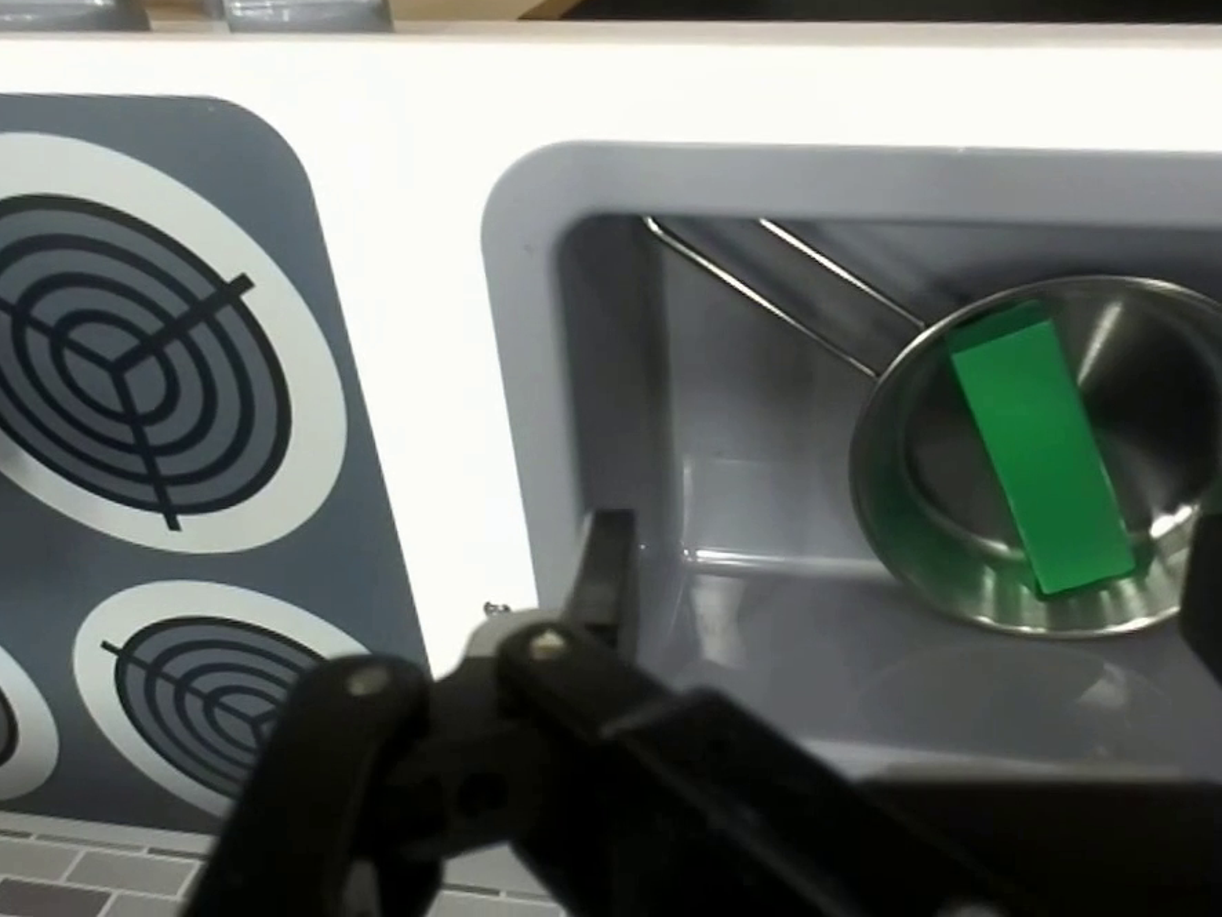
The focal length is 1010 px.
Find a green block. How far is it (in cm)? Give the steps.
Pixel: (1007, 356)
Edges: (994, 468), (1092, 431)
Apparent size = sqrt((1092 - 994)**2 + (468 - 431)**2) = 105 px
Actual size ~ 2.9 cm
Distance from the camera = focal length * actual size / apparent size = 1010 * 2.9 / 105 = 27.9 cm
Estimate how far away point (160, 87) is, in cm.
20.9
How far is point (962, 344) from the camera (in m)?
0.28
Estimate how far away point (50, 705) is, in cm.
33.4
